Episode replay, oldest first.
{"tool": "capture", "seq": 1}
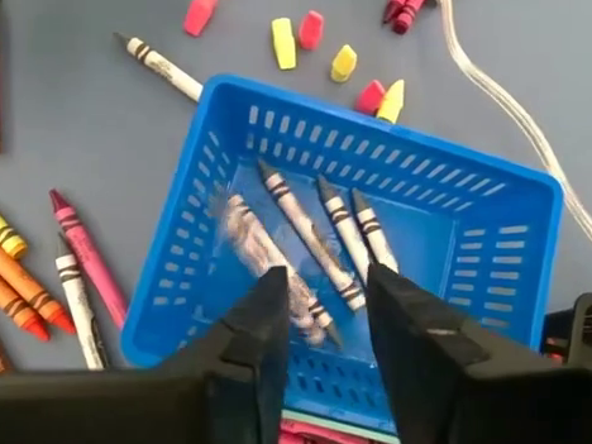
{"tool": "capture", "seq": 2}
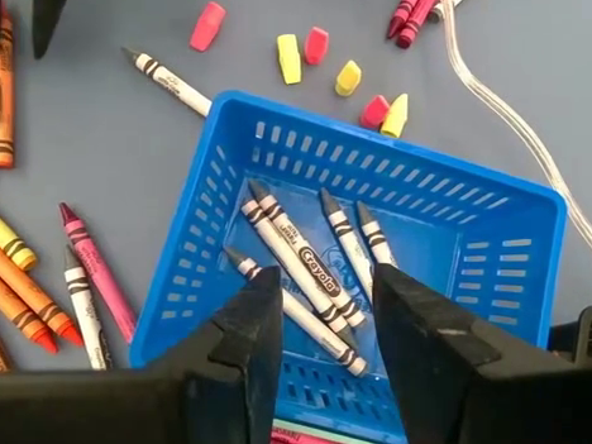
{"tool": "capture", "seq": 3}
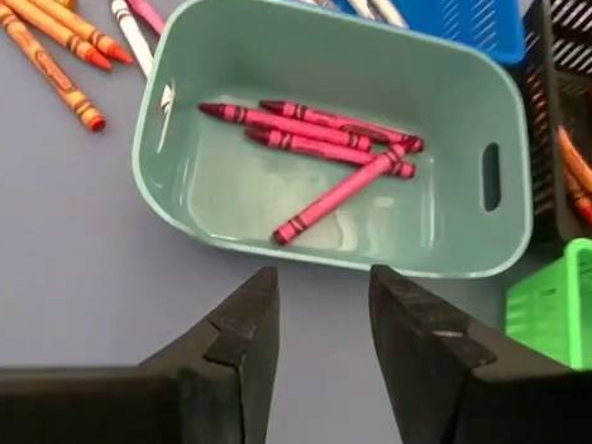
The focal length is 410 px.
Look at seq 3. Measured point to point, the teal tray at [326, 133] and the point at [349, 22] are 5.7 centimeters apart.
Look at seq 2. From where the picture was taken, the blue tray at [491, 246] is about 20.0 centimeters away.
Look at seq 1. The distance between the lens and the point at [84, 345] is 18.5 centimeters.
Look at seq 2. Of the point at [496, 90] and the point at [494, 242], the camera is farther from the point at [496, 90].
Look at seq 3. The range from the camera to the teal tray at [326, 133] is 21.8 centimeters.
